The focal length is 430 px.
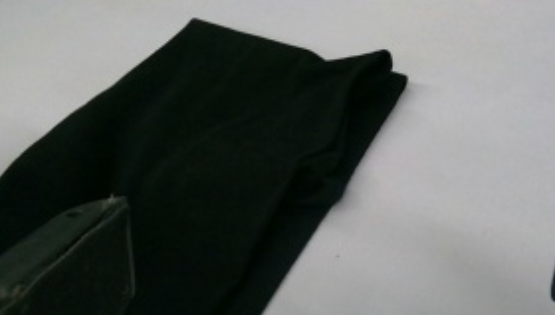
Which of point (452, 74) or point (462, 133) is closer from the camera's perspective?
point (462, 133)

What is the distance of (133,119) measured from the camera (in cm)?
29.9

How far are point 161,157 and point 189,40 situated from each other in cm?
11.7

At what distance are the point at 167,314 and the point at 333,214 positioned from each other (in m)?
0.092

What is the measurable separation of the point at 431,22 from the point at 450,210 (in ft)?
0.538

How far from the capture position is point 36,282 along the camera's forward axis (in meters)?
0.061

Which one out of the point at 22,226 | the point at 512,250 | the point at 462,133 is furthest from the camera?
the point at 22,226

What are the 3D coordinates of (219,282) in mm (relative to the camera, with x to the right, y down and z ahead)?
(-27, 59, 202)

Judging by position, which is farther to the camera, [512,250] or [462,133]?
[462,133]

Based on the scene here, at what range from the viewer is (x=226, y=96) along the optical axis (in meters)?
0.299

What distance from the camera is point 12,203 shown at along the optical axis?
267mm

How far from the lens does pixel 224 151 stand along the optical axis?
0.832 ft

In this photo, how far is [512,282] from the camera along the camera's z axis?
167 mm

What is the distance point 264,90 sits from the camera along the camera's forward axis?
0.288 metres

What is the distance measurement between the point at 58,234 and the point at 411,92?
0.228m

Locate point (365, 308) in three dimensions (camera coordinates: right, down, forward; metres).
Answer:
(0.037, 0.063, 0.177)

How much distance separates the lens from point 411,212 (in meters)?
0.203

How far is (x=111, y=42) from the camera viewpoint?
411mm

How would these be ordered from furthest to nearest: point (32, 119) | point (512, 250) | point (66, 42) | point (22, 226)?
point (66, 42)
point (32, 119)
point (22, 226)
point (512, 250)

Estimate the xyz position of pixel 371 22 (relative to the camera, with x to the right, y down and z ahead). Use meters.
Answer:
(0.071, -0.101, 0.325)

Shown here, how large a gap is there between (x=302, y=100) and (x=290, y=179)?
0.066 metres

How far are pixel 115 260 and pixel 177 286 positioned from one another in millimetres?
133

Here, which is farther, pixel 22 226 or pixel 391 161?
pixel 22 226
